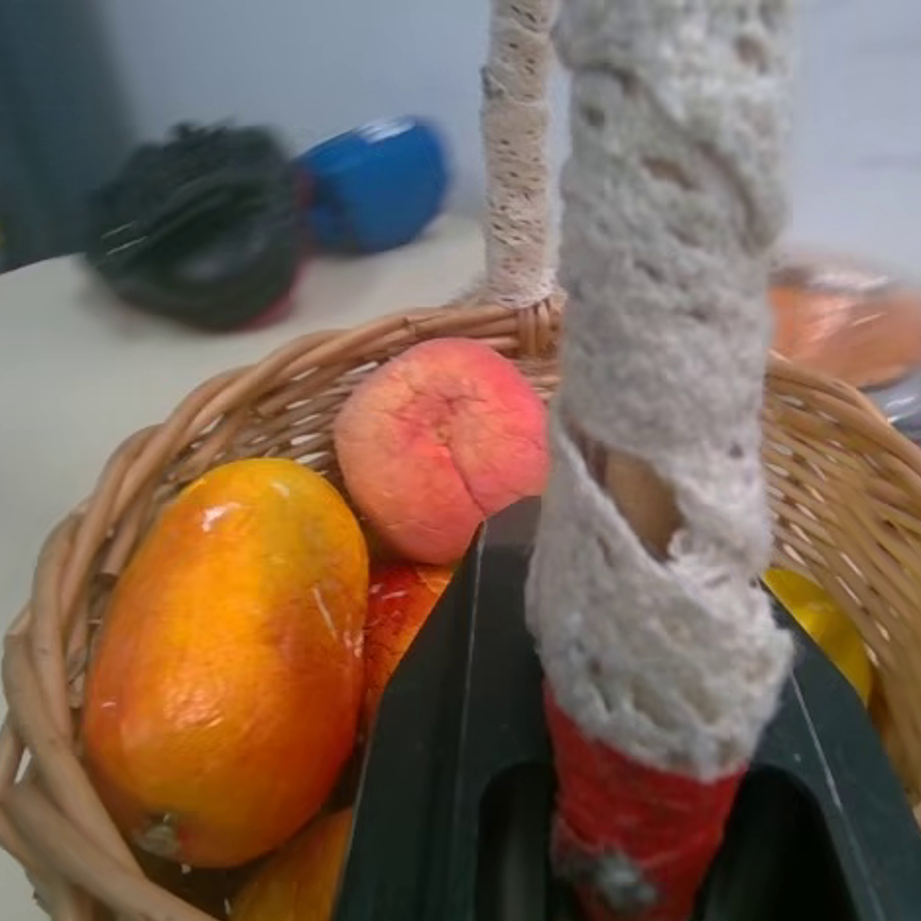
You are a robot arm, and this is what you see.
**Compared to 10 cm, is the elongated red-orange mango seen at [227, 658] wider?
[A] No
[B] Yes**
A

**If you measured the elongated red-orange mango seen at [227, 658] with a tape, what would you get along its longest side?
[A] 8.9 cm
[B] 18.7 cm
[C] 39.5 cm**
A

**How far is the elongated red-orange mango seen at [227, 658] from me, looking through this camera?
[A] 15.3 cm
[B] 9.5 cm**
A

